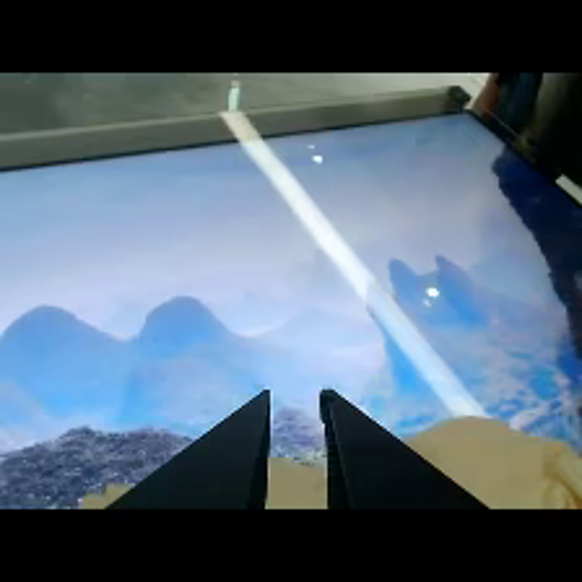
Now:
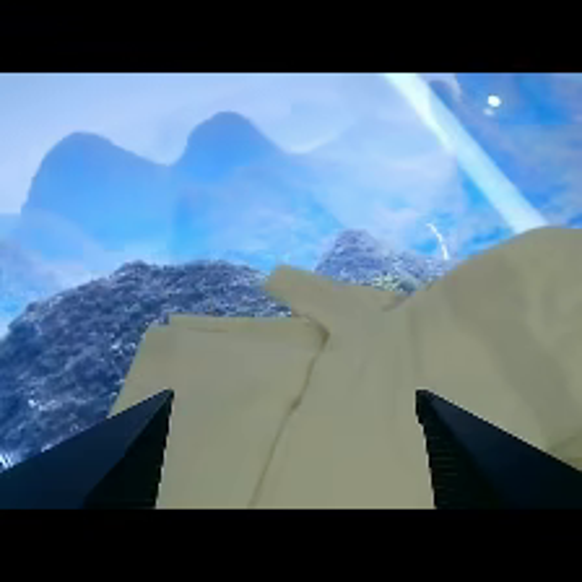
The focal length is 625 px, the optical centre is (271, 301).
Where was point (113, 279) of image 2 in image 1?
[58, 443]
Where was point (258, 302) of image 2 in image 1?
hidden
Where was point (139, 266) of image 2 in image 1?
[84, 432]
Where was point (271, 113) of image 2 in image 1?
[223, 299]
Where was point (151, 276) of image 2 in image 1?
[95, 442]
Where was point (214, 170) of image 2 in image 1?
[166, 346]
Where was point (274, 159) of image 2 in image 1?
[222, 340]
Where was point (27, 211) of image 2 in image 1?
out of view
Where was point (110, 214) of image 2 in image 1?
[64, 380]
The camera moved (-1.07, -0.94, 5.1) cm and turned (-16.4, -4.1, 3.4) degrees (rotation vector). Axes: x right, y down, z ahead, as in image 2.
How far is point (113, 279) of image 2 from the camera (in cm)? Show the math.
Same point in image 1: (58, 443)
Lens distortion: small
With the camera's turn undone = (58, 443) rotated by (16.4, 4.1, -3.4) degrees = (115, 271)
Shift in y = 271 − 279 = -8 px, too small to triangulate
Depth by eye ≈ 56.8 cm
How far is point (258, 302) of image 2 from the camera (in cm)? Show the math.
Same point in image 1: hidden, so can't triangulate
Depth by eye ≈ 56.4 cm
